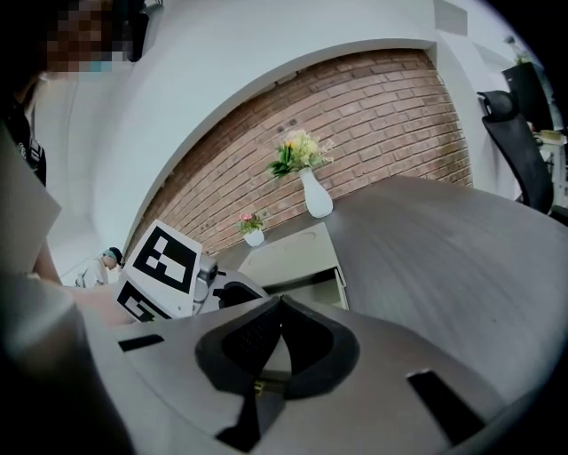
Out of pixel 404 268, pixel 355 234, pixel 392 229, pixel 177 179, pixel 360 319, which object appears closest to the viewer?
pixel 360 319

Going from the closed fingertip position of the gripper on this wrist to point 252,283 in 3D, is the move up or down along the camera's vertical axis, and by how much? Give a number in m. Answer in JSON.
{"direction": "down", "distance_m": 0.033}

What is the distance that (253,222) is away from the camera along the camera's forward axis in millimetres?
600

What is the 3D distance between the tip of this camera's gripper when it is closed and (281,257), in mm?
184

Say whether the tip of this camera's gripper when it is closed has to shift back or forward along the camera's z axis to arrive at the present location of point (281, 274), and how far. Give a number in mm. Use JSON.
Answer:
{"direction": "forward", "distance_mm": 129}

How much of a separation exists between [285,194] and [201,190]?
56.0 cm

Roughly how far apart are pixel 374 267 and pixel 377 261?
1.5 centimetres

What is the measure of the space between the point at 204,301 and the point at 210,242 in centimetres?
92.1

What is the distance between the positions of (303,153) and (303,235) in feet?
0.971

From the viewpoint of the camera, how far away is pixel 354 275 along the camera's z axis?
207 millimetres

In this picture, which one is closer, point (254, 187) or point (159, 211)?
point (254, 187)

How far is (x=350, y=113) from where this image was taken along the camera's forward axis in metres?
0.486

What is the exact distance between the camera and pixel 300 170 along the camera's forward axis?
47.8cm

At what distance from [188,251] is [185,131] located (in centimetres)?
78.4

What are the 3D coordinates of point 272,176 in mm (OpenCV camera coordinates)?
(-62, -277, 676)

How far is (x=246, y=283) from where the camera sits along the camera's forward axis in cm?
19.2

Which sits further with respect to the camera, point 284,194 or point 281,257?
point 284,194

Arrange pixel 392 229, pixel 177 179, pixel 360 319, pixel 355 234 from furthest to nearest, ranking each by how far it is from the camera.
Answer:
1. pixel 177 179
2. pixel 355 234
3. pixel 392 229
4. pixel 360 319

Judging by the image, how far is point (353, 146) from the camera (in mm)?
547

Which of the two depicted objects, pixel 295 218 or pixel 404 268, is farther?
pixel 295 218

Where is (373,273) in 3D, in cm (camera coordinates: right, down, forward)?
(14.6, 7.2, 18.9)

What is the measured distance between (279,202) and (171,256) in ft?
2.111

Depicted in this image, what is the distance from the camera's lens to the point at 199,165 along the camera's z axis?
71.5cm

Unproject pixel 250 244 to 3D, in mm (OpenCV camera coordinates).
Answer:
(-158, 75, 626)

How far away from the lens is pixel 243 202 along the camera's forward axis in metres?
0.759

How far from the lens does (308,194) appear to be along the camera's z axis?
519 mm

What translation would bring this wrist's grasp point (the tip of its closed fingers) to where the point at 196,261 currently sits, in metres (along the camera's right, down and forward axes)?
(-0.087, -0.018, 0.021)
